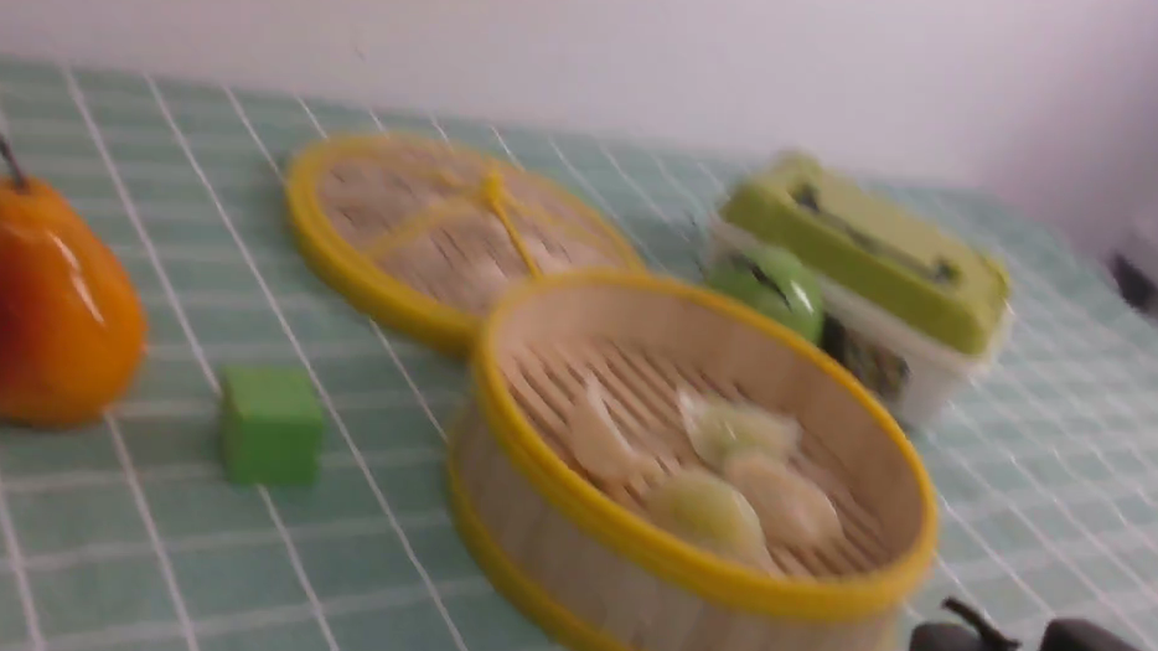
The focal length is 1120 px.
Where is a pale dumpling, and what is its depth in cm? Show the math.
Position in the image: (796, 511)
Opposite edges: (752, 453), (818, 546)
Size in the image = √((818 − 752)² + (546 − 453)²) = 114 px
Real size ≈ 5.2 cm
Distance = focal length × real size / size in the image = 1120 × 5.2 / 114 = 51.1 cm
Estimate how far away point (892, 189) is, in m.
1.09
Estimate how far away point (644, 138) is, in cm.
94.2
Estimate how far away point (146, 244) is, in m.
0.57
